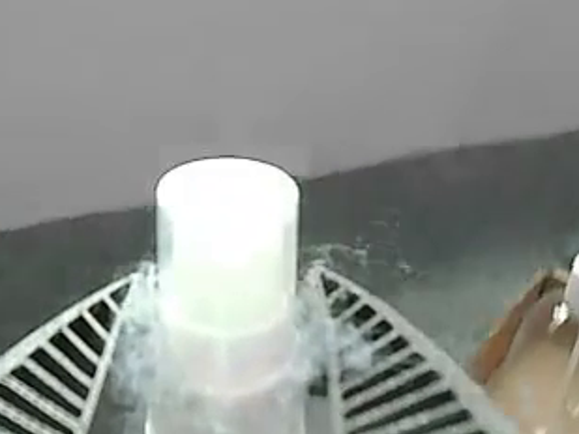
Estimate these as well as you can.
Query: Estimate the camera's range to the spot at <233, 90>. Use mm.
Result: 528
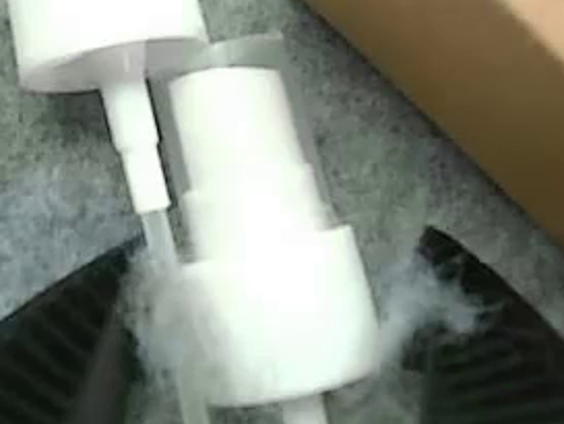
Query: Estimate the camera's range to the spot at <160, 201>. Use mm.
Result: 112
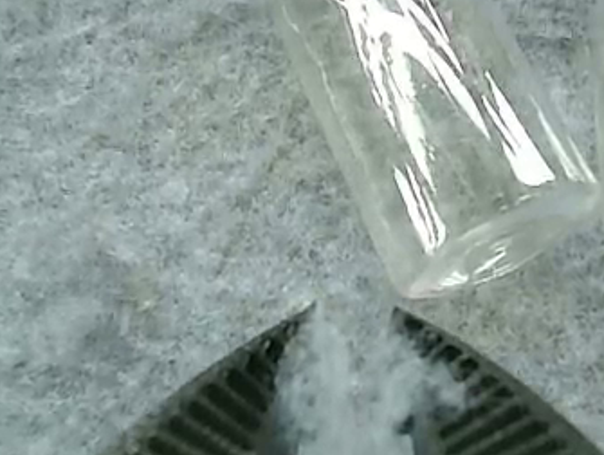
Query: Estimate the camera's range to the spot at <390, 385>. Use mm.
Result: 160
